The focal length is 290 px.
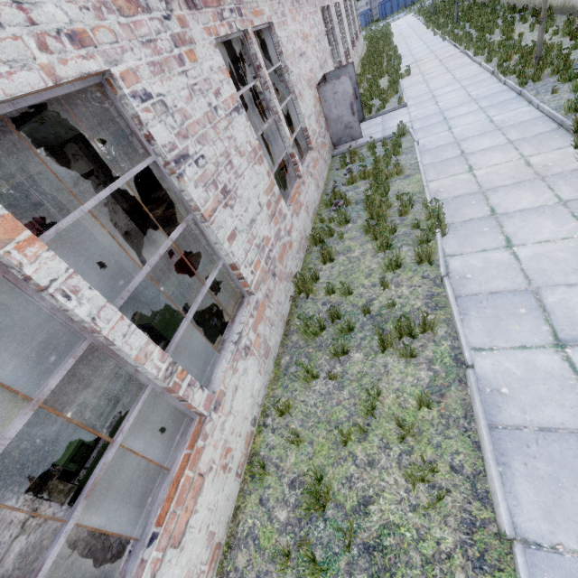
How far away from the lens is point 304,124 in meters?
8.52

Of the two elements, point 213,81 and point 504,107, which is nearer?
point 213,81

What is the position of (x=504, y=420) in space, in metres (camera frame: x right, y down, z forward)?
(2.38, 1.45, 3.19)

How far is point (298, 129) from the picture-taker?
324 inches

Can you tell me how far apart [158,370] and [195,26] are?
4.74 meters

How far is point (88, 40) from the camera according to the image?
2.63 metres

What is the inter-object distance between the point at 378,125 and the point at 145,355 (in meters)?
12.5

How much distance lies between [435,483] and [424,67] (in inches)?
777

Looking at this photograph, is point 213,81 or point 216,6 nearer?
point 213,81

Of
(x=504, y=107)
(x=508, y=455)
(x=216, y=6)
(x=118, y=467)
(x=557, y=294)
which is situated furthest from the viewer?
(x=504, y=107)

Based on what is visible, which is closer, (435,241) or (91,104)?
(91,104)

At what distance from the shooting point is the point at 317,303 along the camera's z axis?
18.5 feet

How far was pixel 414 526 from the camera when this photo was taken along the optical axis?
2861 millimetres

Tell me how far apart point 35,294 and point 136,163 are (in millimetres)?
18994

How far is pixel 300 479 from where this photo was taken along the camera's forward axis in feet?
11.6

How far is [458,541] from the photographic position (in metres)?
2.67

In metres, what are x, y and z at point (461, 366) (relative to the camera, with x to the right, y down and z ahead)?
(2.25, 1.01, 3.78)

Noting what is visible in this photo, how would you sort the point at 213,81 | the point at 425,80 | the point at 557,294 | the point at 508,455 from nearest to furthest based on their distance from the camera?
the point at 508,455 → the point at 557,294 → the point at 213,81 → the point at 425,80

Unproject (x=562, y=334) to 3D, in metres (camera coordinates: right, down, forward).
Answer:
(3.36, 0.56, 3.55)

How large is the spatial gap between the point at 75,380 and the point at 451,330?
312 inches

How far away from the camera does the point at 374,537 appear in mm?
2912

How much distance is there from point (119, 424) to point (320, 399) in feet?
8.75

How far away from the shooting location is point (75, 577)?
3.63 m
